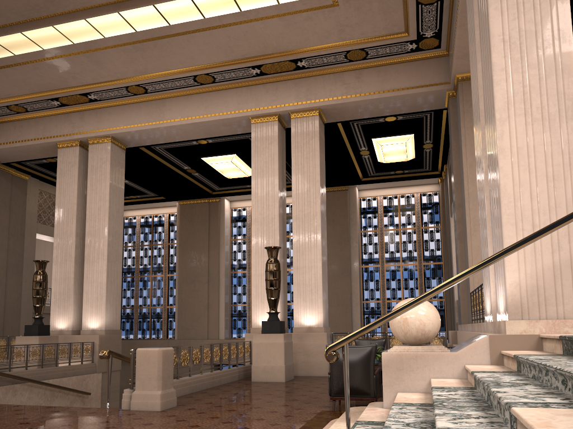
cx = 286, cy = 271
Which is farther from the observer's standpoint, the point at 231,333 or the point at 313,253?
the point at 231,333

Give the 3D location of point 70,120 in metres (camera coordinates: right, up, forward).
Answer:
(-5.99, 4.19, 13.70)

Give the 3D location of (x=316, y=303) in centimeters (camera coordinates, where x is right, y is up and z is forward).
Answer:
(71, -76, 1142)

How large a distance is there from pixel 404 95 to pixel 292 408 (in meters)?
8.03

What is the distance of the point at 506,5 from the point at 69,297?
12.1m

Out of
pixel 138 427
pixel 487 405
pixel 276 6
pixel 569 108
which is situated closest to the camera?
pixel 487 405

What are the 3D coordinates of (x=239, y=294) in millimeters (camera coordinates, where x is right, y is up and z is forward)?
(-1901, -931, 19825)

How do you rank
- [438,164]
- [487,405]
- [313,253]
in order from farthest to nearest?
[438,164] → [313,253] → [487,405]

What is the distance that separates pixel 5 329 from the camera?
1557 cm

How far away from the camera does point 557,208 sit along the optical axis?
4.37 meters

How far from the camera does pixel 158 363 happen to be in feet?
21.4

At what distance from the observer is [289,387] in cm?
881

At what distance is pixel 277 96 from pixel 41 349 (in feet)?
27.1

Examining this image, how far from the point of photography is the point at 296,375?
1106cm

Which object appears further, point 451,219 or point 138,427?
point 451,219

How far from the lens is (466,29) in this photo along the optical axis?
884cm

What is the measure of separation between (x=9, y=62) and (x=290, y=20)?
22.0 ft

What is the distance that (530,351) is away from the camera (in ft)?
13.8

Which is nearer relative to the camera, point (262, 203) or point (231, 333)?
point (262, 203)

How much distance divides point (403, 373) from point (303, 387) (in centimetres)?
455

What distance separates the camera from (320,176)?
38.7ft

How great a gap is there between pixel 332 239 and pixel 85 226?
28.6 ft

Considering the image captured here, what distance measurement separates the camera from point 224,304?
19.3 meters
